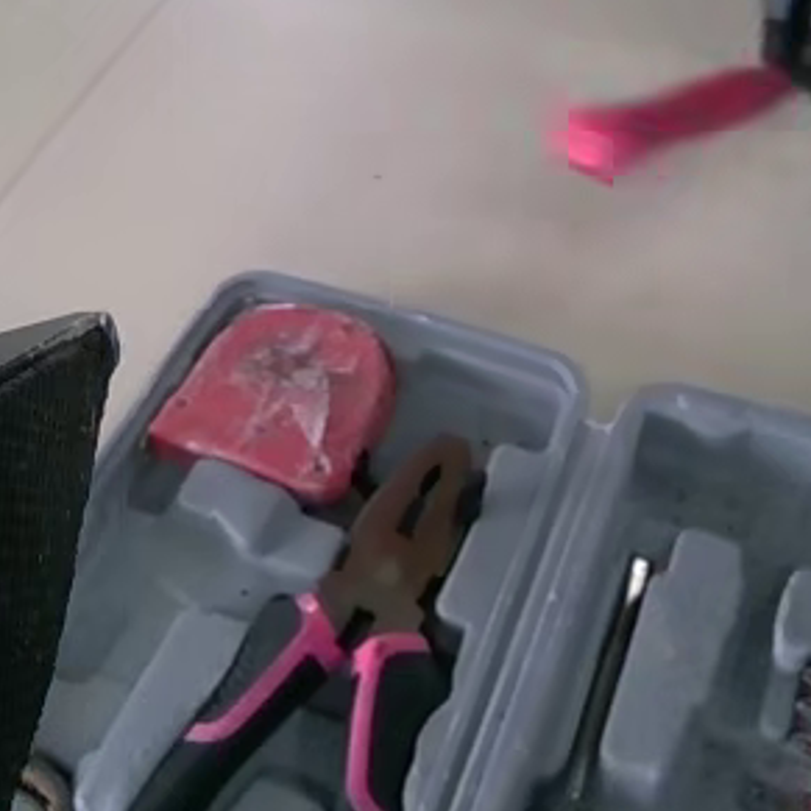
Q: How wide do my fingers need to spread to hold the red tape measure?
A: Roughly 5.8 centimetres.
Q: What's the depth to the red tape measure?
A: 30.9 centimetres.
